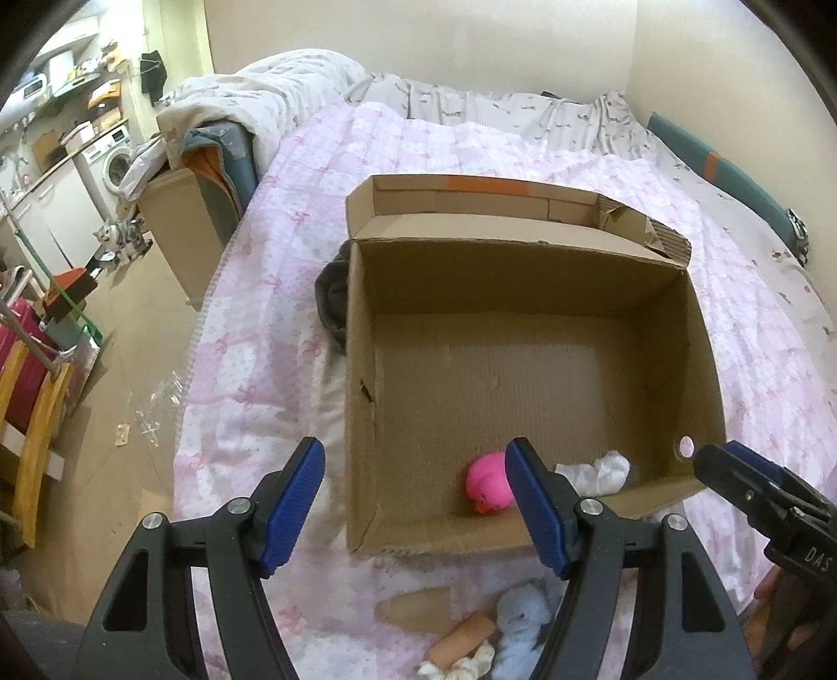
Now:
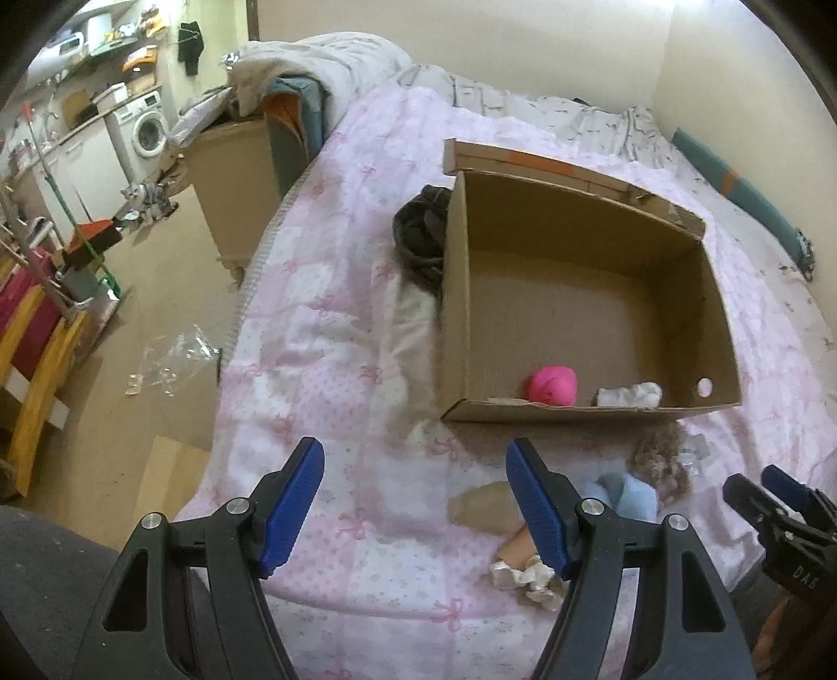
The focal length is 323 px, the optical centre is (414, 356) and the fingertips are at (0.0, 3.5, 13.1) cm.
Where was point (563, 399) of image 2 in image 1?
[498, 501]
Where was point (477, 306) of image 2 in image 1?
[398, 392]
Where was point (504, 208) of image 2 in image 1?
[420, 274]
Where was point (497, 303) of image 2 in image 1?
[426, 382]
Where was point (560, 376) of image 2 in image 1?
[496, 472]
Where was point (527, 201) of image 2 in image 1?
[448, 262]
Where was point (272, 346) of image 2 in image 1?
[208, 439]
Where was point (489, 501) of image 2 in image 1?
[418, 606]
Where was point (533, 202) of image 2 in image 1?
[456, 261]
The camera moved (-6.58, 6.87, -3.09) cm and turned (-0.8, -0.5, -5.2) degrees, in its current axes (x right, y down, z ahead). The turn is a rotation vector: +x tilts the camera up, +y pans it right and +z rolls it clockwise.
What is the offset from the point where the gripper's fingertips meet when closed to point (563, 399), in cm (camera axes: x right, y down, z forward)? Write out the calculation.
Match in image 1: (498, 501)
Lens distortion: too large to triangulate
Depth ≈ 23.6 cm
Right of the camera ≈ 11.9 cm
Down from the camera ≈ 3.4 cm
Offset = (right, down, depth) - fingertips = (11.9, 3.4, 23.6) - (0.0, 3.5, 13.1) = (11.9, -0.1, 10.5) cm
Between the fingers? no
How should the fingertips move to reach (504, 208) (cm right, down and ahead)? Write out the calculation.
Match in image 1: (420, 274)
Lens distortion: too large to triangulate
Depth ≈ 25.7 cm
Right of the camera ≈ 7.9 cm
Down from the camera ≈ -13.0 cm
Offset = (right, down, depth) - fingertips = (7.9, -13.0, 25.7) - (0.0, 3.5, 13.1) = (7.9, -16.5, 12.6) cm
Between the fingers? no
